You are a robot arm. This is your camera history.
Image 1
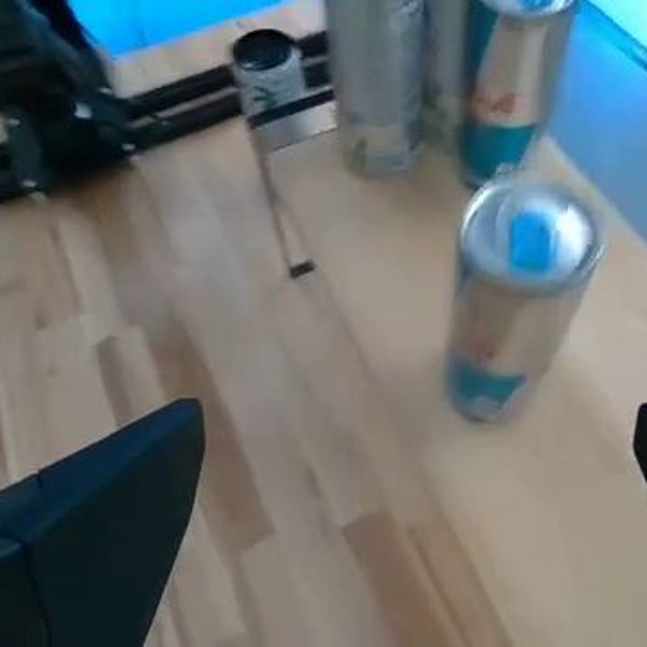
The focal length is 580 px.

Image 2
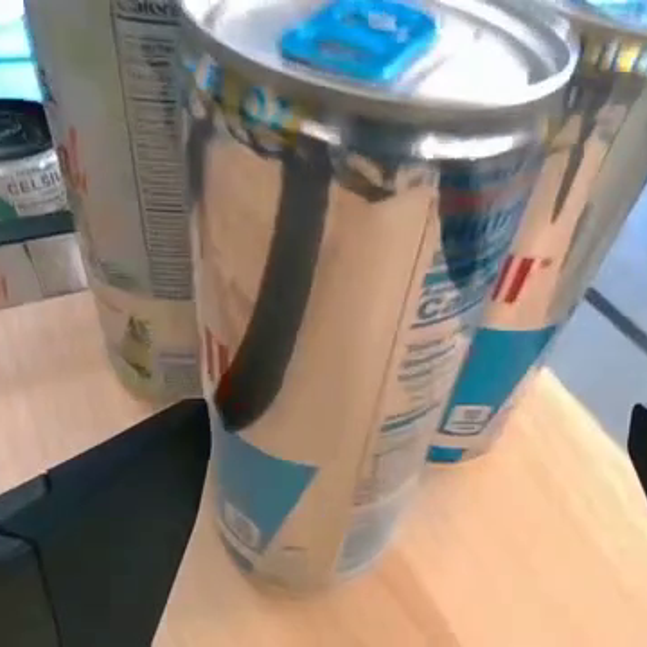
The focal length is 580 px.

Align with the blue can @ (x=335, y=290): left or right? Left.
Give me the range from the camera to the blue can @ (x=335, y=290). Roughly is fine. Approximately 8 centimetres.
